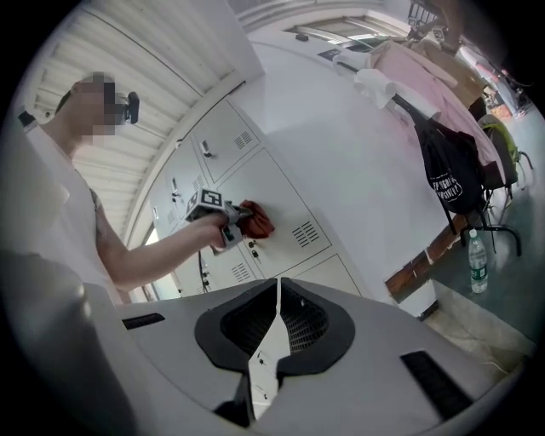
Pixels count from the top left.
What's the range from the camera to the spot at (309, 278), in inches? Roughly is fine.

Its depth is about 15 in.

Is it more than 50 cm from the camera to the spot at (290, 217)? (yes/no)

no

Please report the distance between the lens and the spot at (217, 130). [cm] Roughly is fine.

The camera is 52 cm from the spot at (217, 130).

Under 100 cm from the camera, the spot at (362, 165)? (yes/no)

yes

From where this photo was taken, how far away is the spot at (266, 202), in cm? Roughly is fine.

43 cm from the camera.

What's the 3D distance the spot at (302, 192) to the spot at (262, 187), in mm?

Around 138 mm, point to point.

